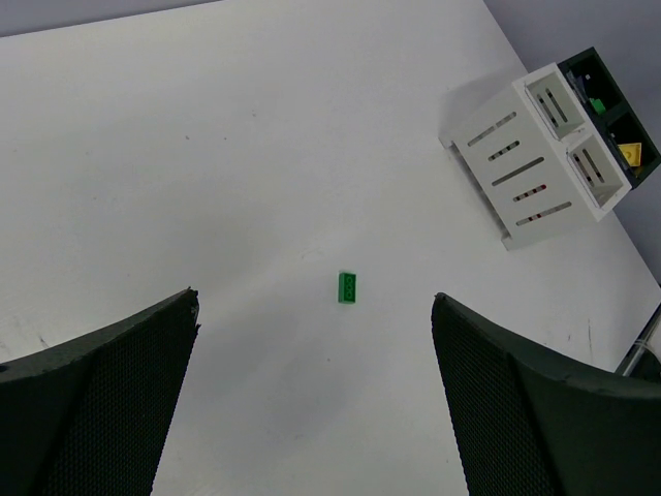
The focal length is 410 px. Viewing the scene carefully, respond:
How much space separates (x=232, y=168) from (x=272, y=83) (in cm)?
12.7

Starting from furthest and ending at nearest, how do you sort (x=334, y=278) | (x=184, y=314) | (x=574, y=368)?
(x=334, y=278) → (x=184, y=314) → (x=574, y=368)

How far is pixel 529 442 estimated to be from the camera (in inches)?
3.00

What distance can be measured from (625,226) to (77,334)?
0.870 meters

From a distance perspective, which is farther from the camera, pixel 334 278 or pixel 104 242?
pixel 334 278

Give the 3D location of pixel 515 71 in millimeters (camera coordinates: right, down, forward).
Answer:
(323, -309, 693)

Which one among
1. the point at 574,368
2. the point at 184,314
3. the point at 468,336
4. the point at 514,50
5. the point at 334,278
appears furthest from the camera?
the point at 514,50

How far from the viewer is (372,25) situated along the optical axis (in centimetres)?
57.3

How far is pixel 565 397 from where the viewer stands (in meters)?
0.064

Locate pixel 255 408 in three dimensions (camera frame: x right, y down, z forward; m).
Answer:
(-0.068, 0.146, 0.372)

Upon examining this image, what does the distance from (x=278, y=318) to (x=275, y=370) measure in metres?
0.050

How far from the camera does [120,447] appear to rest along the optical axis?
96 mm

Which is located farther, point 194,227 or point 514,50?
point 514,50

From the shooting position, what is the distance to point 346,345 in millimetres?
427

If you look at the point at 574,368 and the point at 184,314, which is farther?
the point at 184,314

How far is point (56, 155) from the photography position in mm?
357

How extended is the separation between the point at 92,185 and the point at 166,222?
0.071 m

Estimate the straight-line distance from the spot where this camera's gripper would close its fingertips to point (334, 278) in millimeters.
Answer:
292

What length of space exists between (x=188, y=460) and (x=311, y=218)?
25.9cm

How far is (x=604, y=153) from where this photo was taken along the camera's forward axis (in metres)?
0.502

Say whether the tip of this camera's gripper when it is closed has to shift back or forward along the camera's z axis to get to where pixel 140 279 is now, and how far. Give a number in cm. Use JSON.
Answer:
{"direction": "forward", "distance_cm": 21.1}

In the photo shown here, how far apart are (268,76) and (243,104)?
0.176 ft

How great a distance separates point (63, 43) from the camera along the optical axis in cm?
38.5

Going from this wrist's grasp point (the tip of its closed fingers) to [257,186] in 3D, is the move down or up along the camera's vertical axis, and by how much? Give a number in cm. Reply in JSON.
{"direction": "up", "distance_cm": 8.6}

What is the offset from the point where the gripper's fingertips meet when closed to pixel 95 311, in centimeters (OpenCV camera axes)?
(-19.1, 3.4, 18.9)

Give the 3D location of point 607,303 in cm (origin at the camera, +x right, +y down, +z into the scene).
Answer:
(44.1, 8.3, 63.3)

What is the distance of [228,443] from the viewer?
1.165 feet
